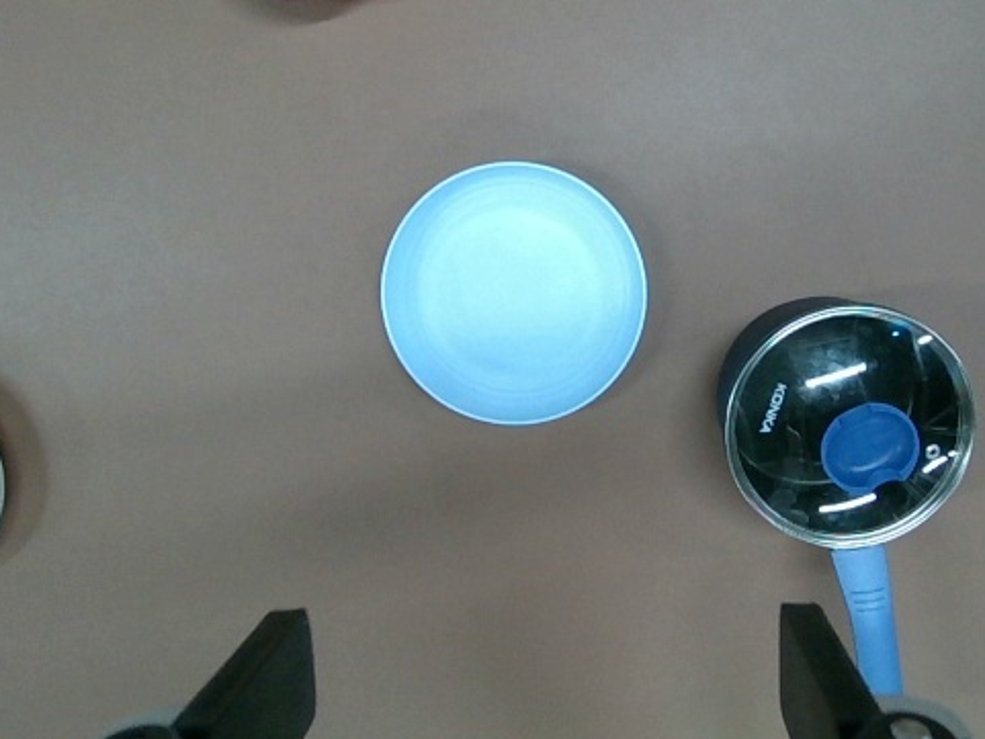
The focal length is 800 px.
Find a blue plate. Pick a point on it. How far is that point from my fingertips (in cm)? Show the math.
Where the fingertips would meet: pixel (546, 621), depth: about 16.4 cm
Blue plate: pixel (517, 295), depth: about 61.6 cm
Forward = object depth - fingertip depth = 61.6 - 16.4 = 45.2 cm
Right of the fingertips: about -5.3 cm
Down from the fingertips: about -8.8 cm
Distance = sqrt(forward^2 + right^2 + down^2) = sqrt(45.2^2 + (-5.3)^2 + (-8.8)^2) = 46.4 cm
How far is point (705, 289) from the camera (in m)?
0.616
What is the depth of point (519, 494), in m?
0.645
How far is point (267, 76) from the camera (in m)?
0.598
